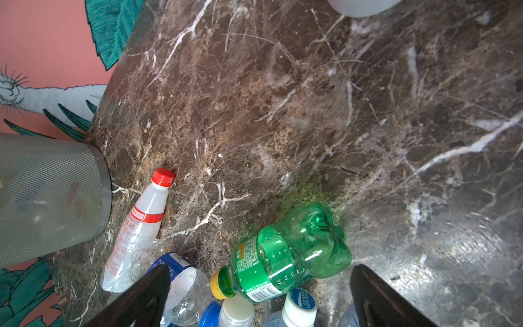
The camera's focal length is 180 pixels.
(1) Find the offset of the yellow cap at <215, 285> from the fingertip point, expressed in the gripper frame. Reply in plain English.
Solution: The displacement from the fingertips to the yellow cap at <215, 285> in the end-effector frame is 0.049 metres left, 0.120 metres down and 0.072 metres forward.
(2) Figure out whether the red cap at <164, 176> lies left or right of the hand. Reply in plain English.
Solution: To grasp the red cap at <164, 176>, the jaws have to slide left.
(3) how far in front of the tool tip is the red cap at <164, 176>, along the approach
Reply in plain English.
Solution: To be level with the red cap at <164, 176>, the gripper must still advance 0.190 metres.
